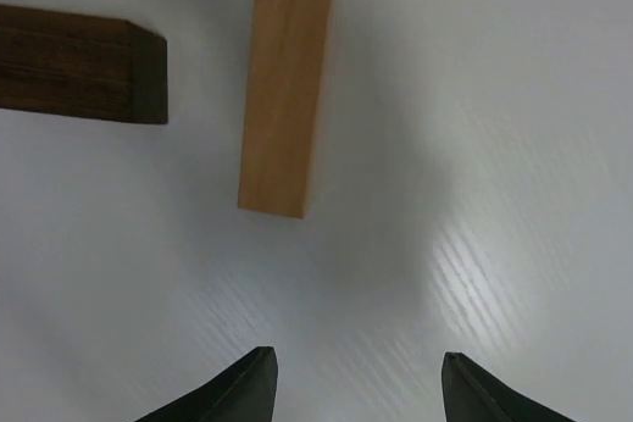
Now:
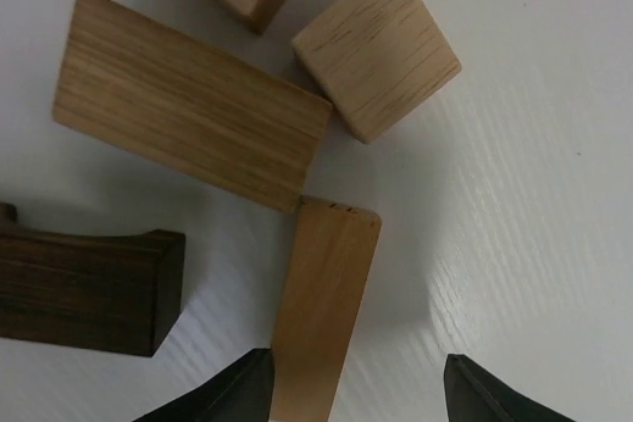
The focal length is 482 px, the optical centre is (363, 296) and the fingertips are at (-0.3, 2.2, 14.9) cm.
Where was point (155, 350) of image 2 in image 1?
[139, 118]
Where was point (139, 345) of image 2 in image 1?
[122, 109]
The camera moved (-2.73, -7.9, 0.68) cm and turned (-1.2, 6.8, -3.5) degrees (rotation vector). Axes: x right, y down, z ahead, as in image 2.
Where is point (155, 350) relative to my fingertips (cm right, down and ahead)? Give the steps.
Same point in image 1: (139, 118)
Lens distortion: small
Corrected for the turn = (139, 118) rotated by (1.2, -6.8, 3.5) degrees = (76, 78)
Parallax in y = 78 - 350 = -272 px
Pixels from centre = 78 - 296 = -218 px
Depth = (focal length * move down - pixels from centre * move ahead) / parallax = (482 * (-7.9) - (-218) * 0.68) / (-272) = (-3807.8 - (-148.24)) / (-272) = -3659.56 / (-272) = 13.5 cm
Right of the camera = (x - centre x) * depth / focal length = (155 - 363) * 13.5 / 482 = -5.8 cm
Down from the camera = (y - centre y) * depth / focal length = (350 - 296) * 13.5 / 482 = 1.5 cm
From the fingertips = (right, down, depth) - fingertips = (-5.8, 1.5, 13.5) - (-0.3, 2.2, 14.9) = (-5.5, -0.7, -1.4) cm
If I closed now, would that point be between the fingertips? no
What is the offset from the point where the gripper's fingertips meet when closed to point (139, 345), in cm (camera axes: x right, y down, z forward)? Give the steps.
Same point in image 1: (122, 109)
Lens distortion: small
Corrected for the turn = (122, 109) rotated by (1.2, -6.8, 3.5) degrees = (57, 66)
Parallax in y = 66 - 345 = -279 px
Pixels from centre = 66 - 296 = -230 px
Depth = (focal length * move down - pixels from centre * move ahead) / parallax = (482 * (-7.9) - (-230) * 0.68) / (-279) = (-3807.8 - (-156.4)) / (-279) = -3651.4 / (-279) = 13.1 cm
Right of the camera = (x - centre x) * depth / focal length = (139 - 363) * 13.1 / 482 = -6.1 cm
Down from the camera = (y - centre y) * depth / focal length = (345 - 296) * 13.1 / 482 = 1.3 cm
From the fingertips = (right, down, depth) - fingertips = (-6.1, 1.3, 13.1) - (-0.3, 2.2, 14.9) = (-5.8, -0.9, -1.8) cm
If I closed now, would that point be between the fingertips? no
